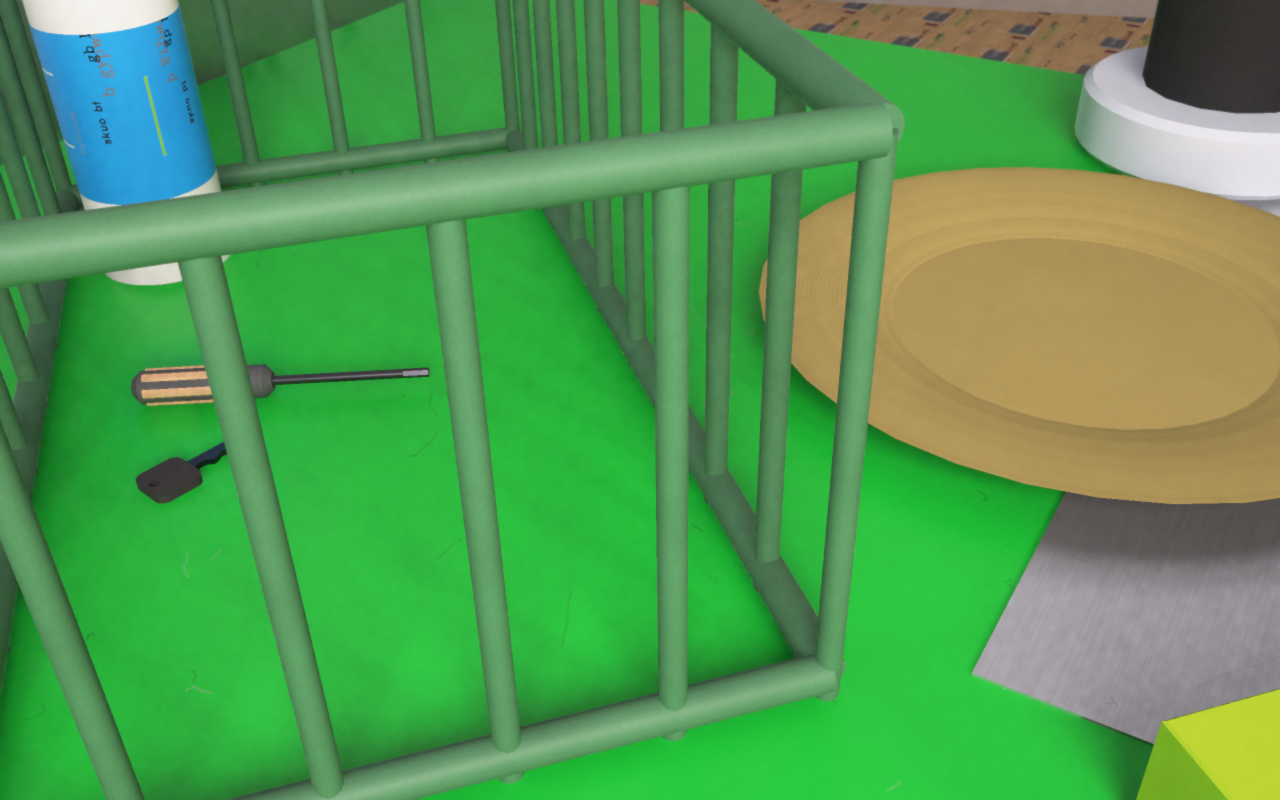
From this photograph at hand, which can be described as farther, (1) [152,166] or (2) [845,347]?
(1) [152,166]

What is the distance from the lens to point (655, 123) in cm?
71.1

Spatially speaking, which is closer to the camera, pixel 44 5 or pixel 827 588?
pixel 827 588

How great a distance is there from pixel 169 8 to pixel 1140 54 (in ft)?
1.66

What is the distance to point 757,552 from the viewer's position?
379mm

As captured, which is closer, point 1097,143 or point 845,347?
point 845,347

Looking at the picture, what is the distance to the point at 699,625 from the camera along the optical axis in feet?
1.23

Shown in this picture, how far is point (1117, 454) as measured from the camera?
0.42m

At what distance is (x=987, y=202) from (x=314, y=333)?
12.54 inches

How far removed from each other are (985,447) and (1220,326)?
0.15 m

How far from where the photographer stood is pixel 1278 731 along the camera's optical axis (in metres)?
0.29

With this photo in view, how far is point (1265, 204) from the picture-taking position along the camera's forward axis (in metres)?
0.61

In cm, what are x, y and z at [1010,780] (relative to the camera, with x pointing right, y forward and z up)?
(9.8, 32.7, -10.1)

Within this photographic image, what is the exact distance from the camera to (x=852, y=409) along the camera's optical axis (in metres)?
0.29

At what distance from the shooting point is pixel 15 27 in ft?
1.87

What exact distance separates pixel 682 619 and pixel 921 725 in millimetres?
81

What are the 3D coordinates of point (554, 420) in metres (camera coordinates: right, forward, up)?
(-0.032, 0.467, -0.008)
